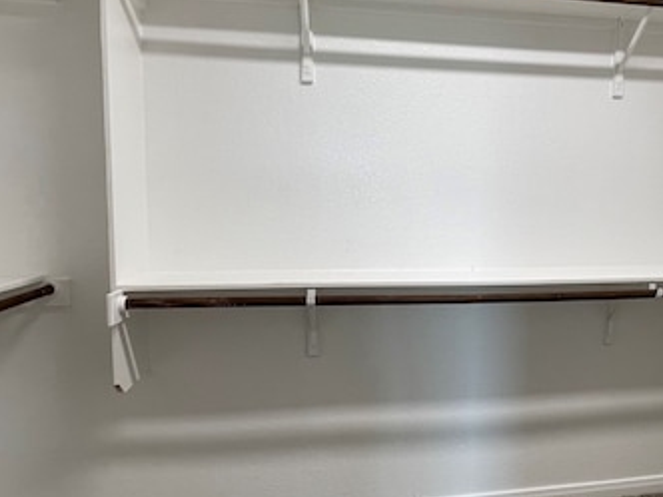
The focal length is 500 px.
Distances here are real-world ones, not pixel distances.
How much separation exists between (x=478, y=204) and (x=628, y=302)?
76 centimetres

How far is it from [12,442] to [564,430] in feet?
6.56

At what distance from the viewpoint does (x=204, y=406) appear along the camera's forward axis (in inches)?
75.3

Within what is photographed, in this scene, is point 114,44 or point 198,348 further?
point 198,348

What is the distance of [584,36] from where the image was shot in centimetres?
172

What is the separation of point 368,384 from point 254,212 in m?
0.76

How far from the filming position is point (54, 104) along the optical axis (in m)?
1.79

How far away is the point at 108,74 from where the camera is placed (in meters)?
1.49

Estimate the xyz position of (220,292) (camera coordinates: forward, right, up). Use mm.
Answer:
(1605, -310, -131)

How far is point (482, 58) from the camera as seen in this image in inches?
68.6

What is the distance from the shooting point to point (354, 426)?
191cm

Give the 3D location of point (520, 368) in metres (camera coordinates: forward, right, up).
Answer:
(1.88, 0.77, -0.48)

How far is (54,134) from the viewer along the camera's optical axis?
180 cm

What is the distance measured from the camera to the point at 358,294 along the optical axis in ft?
5.26

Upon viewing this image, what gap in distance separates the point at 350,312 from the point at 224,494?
804 millimetres

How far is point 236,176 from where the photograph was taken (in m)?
1.81

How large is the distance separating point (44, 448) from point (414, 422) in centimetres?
127

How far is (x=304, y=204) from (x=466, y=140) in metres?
0.64

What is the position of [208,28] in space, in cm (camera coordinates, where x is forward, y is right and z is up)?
(176, -38, 74)

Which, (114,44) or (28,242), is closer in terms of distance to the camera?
(114,44)
